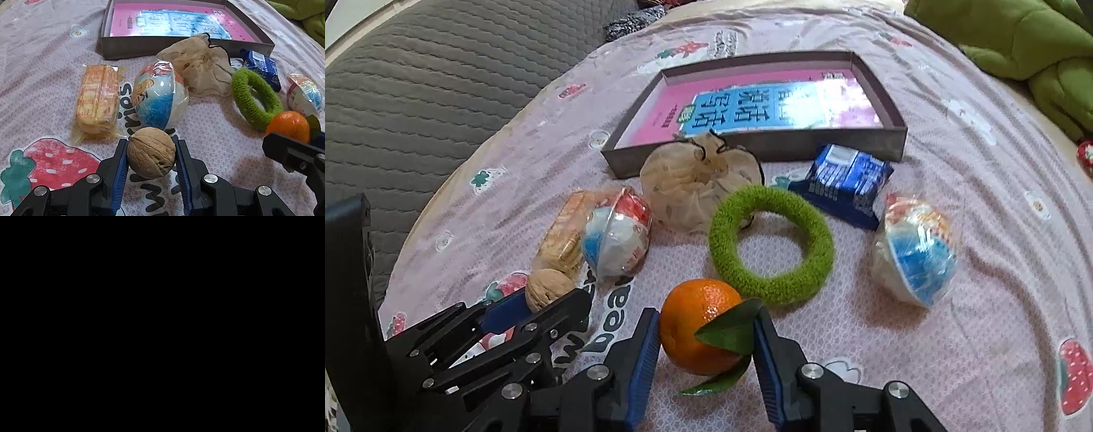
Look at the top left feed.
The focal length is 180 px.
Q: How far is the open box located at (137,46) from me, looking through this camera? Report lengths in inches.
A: Roughly 9.4 in.
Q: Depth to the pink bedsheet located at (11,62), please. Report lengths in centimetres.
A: Roughly 21.3 cm.
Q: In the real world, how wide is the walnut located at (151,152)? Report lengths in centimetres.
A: Roughly 2.9 cm.
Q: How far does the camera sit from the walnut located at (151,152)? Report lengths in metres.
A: Roughly 0.097 m.
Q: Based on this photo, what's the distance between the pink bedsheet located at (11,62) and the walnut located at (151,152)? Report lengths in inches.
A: Roughly 10.5 in.
